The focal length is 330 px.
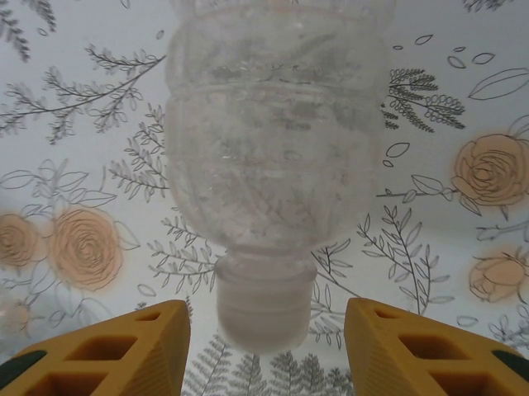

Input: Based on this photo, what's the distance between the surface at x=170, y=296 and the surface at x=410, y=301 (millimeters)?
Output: 101mm
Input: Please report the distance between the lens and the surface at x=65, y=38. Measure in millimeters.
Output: 144mm
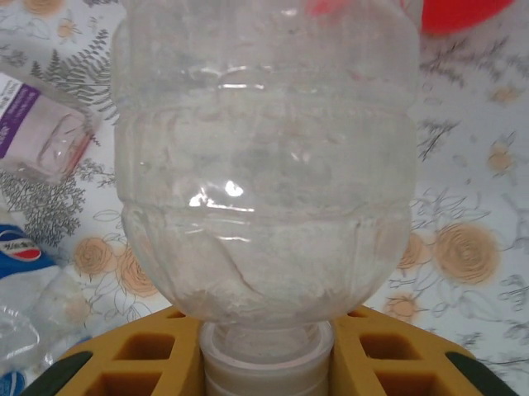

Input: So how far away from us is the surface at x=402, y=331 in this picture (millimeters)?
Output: 71mm
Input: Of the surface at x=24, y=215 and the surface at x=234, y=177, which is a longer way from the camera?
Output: The surface at x=24, y=215
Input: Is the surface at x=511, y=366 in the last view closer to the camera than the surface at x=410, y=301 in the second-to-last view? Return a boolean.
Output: False
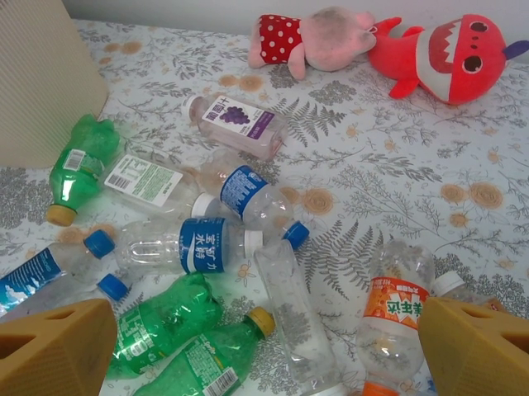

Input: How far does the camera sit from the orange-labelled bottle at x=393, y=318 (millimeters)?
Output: 297mm
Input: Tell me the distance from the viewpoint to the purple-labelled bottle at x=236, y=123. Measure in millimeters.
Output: 453mm
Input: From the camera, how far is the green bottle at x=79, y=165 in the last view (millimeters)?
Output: 415mm
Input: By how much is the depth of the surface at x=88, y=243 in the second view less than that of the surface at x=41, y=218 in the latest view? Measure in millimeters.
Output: 209mm
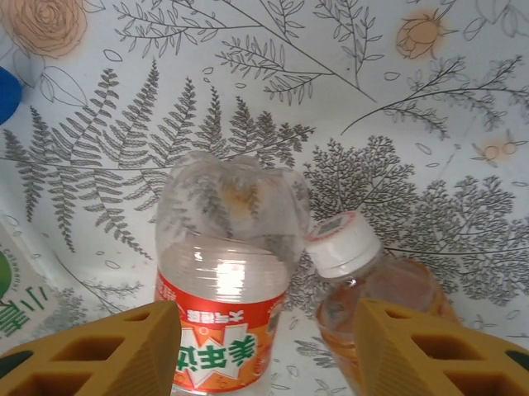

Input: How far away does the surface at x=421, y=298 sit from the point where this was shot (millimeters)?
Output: 129mm
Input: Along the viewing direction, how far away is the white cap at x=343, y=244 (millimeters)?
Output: 132mm
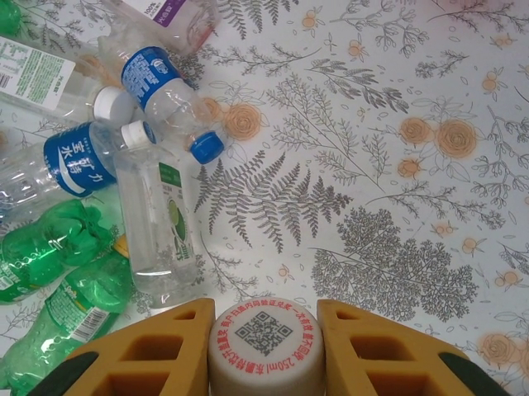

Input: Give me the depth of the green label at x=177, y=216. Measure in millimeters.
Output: 300mm
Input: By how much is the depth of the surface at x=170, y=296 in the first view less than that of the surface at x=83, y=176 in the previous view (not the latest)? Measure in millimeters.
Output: 24mm
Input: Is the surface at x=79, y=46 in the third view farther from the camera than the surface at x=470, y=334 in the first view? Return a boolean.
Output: True
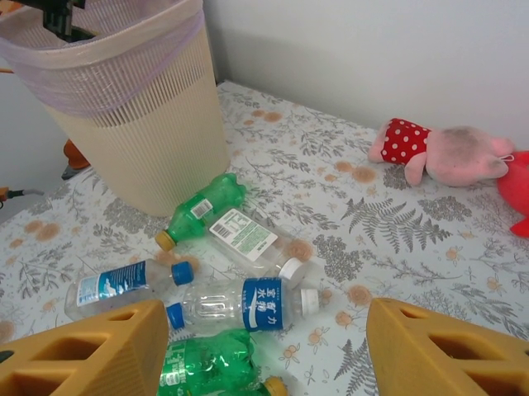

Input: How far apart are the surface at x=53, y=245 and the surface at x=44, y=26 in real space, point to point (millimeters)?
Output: 344mm
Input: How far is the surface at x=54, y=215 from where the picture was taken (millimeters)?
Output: 607mm
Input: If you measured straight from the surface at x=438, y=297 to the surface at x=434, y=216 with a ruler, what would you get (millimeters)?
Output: 135mm
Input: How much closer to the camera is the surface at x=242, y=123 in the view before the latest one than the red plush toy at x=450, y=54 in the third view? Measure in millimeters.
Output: 99mm
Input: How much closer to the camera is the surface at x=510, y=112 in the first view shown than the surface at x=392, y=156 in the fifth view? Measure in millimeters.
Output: 211mm
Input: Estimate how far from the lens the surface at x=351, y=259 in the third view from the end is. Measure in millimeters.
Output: 133mm
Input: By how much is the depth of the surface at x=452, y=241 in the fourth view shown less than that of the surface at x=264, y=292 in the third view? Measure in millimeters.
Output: 204mm
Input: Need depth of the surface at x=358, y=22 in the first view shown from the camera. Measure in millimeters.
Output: 121mm
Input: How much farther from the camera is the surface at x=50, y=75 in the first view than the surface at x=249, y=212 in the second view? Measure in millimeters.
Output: 82mm
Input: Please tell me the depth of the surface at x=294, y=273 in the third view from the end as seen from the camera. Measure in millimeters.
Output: 179mm
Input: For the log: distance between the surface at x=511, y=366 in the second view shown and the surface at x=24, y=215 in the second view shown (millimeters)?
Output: 349mm
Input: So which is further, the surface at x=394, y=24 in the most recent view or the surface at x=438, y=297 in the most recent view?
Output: The surface at x=394, y=24 in the most recent view
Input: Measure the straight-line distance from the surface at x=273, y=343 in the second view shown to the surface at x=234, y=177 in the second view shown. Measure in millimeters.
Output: 36mm
